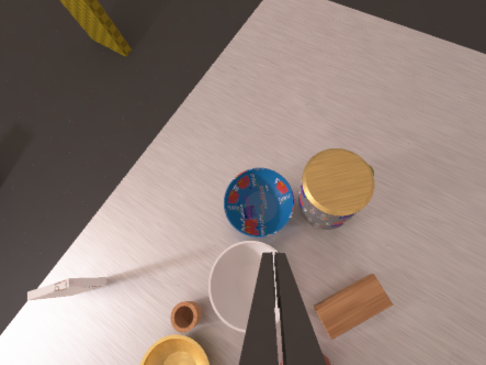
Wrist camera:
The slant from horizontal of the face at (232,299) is 43°.
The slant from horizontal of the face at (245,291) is 1°.
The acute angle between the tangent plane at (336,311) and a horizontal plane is 0°.
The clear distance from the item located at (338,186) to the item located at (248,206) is 0.6 centimetres.
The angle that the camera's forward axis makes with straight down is 19°.
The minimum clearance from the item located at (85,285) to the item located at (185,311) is 11.1 centimetres.
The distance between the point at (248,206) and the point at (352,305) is 17.7 centimetres.
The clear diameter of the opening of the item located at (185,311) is 2.4 centimetres.
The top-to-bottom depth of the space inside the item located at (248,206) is 3.5 centimetres.
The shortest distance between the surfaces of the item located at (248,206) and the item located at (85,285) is 19.1 centimetres.
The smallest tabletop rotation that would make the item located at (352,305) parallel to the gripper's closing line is 28°.
